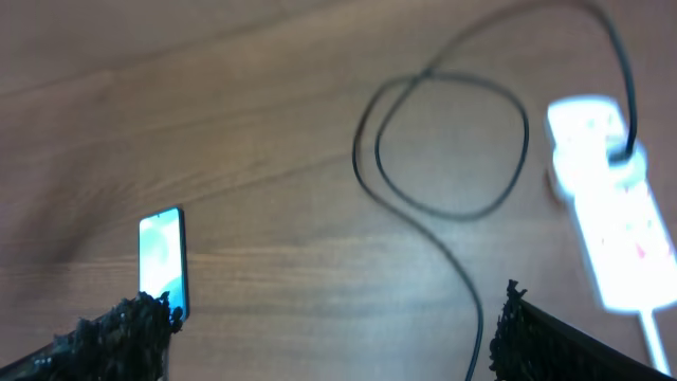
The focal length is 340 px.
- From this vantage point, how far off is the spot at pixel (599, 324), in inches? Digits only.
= 12.5
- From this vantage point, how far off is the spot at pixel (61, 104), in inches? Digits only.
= 26.7
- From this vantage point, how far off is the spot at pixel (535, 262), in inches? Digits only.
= 13.7
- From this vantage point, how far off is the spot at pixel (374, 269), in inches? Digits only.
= 15.5
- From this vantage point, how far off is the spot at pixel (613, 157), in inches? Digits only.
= 11.8
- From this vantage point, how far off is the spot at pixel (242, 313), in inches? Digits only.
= 16.8
